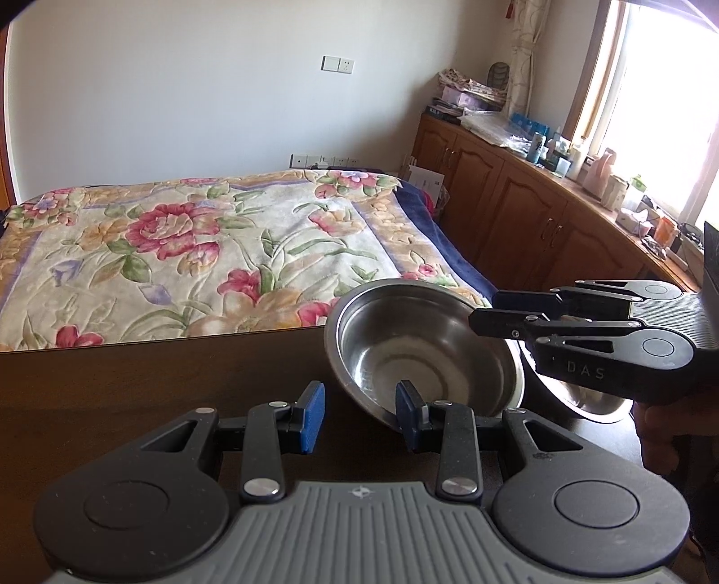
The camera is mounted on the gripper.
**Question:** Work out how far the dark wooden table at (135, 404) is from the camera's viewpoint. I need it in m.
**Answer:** 0.168m

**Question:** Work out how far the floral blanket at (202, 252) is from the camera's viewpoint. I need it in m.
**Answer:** 0.709m

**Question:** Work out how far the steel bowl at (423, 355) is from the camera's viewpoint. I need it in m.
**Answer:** 0.221m

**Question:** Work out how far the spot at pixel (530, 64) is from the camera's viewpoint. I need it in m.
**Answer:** 1.272m

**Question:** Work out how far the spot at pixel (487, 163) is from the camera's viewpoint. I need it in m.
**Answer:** 1.394m

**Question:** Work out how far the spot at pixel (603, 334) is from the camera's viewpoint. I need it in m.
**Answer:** 0.145m

